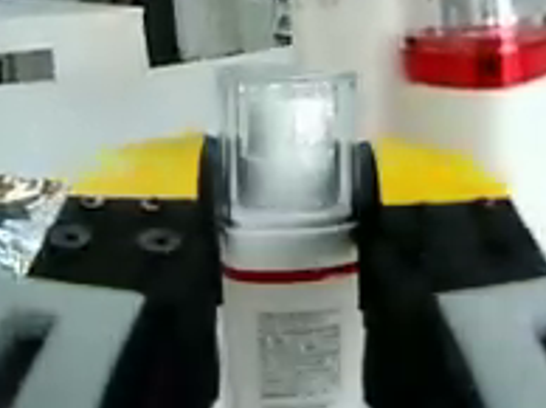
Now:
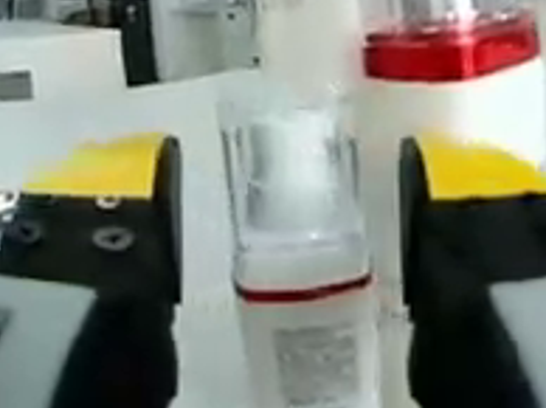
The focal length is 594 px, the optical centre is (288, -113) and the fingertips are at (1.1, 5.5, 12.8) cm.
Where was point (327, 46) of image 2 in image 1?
[364, 46]
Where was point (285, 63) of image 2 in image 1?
[320, 60]
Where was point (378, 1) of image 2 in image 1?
[417, 3]
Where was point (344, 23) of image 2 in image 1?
[382, 23]
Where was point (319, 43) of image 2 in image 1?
[355, 42]
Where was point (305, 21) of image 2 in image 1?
[341, 19]
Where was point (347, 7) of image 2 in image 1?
[385, 7]
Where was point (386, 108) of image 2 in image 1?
[426, 112]
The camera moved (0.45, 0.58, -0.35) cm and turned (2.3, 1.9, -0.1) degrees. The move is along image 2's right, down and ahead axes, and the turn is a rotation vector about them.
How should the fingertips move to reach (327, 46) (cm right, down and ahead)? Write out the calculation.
Same point in image 1: (364, 46)
Lens distortion: small
Corrected for the turn = (364, 46) rotated by (-2.3, -1.9, 0.1) degrees = (345, 71)
Shift in y = 71 - 46 = 25 px
Pixels from centre = 71 - (-113) = 184 px
Depth = (focal length × move down - pixels from centre × move ahead) / shift = (594 × 0.58 - 184 × (-0.35)) / 25 = (344.52 - (-64.4)) / 25 = 408.92 / 25 = 16.4 cm
Right of the camera = (x - centre x) × depth / focal length = (327 - 288) × 16.4 / 594 = 1.1 cm
Down from the camera = (y - centre y) × depth / focal length = (46 - (-113)) × 16.4 / 594 = 4.4 cm
Offset = (right, down, depth) - fingertips = (1.1, 4.4, 16.4) - (1.1, 5.5, 12.8) = (0.0, -1.1, 3.6) cm
Would the fingertips close on that exact spot? no
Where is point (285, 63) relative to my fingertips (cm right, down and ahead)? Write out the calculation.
Same point in image 1: (320, 60)
Lens distortion: small
Corrected for the turn = (320, 60) rotated by (-2.3, -1.9, 0.1) degrees = (300, 86)
Shift in y = 86 - 63 = 23 px
Pixels from centre = 86 - (-113) = 199 px
Depth = (focal length × move down - pixels from centre × move ahead) / shift = (594 × 0.58 - 199 × (-0.35)) / 23 = (344.52 - (-69.65)) / 23 = 414.17 / 23 = 18.0 cm
Right of the camera ≈ -0.1 cm
Down from the camera ≈ 5.5 cm
Offset = (right, down, depth) - fingertips = (-0.1, 5.5, 18.0) - (1.1, 5.5, 12.8) = (-1.2, 0.0, 5.2) cm
Would the fingertips close on that exact spot? no
